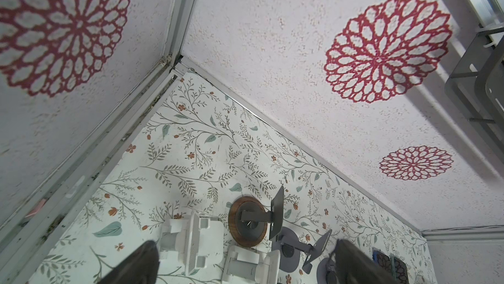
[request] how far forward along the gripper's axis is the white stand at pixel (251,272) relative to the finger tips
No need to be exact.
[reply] 11 centimetres
